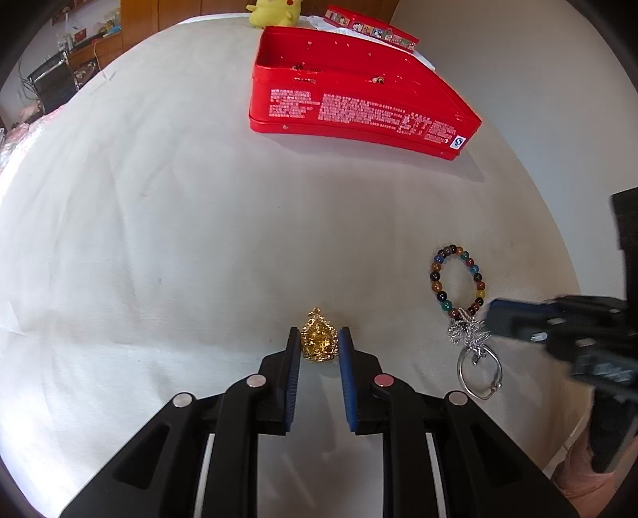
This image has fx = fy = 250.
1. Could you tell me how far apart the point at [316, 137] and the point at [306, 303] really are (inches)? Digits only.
6.3
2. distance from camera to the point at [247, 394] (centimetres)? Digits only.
7.1
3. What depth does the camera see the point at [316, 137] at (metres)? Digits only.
0.207
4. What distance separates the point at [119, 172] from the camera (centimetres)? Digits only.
14.8
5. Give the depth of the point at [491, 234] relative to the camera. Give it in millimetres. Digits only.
215
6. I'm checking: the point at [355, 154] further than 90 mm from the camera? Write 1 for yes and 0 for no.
1
